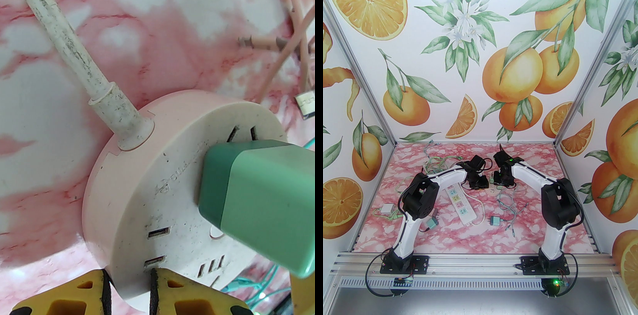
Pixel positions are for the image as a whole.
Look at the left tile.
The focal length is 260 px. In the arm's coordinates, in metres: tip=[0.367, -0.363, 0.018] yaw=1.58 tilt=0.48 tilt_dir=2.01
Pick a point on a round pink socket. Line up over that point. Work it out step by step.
Round pink socket: at (159, 167)
Going straight down, the gripper lands at: (114, 271)
Error right in the picture ≈ 0.009 m
Error up in the picture ≈ 0.044 m
Picture right, in the arm's axes = (cos(yaw), sin(yaw)) = (cos(1.58), sin(1.58)) = (-0.009, 1.000)
Picture up, in the arm's axes = (-sin(yaw), cos(yaw)) = (-1.000, -0.009)
Move = error right · picture right + error up · picture up = 0.009 · (-0.009, 1.000) + 0.044 · (-1.000, -0.009) = (-0.044, 0.009) m
New position = tip + move = (0.367, -0.363) + (-0.044, 0.009) = (0.323, -0.354) m
Distance to move = √((-0.044)² + 0.009²) = 0.045 m
Already lined up (within 0.02 m)? 0.045 ≥ 0.02, so no
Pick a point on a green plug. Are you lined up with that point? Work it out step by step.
Green plug: at (275, 203)
Going straight down, the gripper lands at: (114, 271)
Error right in the picture ≈ 0.030 m
Error up in the picture ≈ 0.039 m
Picture right, in the arm's axes = (cos(yaw), sin(yaw)) = (cos(1.58), sin(1.58)) = (-0.009, 1.000)
Picture up, in the arm's axes = (-sin(yaw), cos(yaw)) = (-1.000, -0.009)
Move = error right · picture right + error up · picture up = 0.030 · (-0.009, 1.000) + 0.039 · (-1.000, -0.009) = (-0.039, 0.030) m
New position = tip + move = (0.367, -0.363) + (-0.039, 0.030) = (0.328, -0.333) m
Distance to move = √((-0.039)² + 0.030²) = 0.049 m
Lined up (within 0.02 m)? 0.049 ≥ 0.02, so no
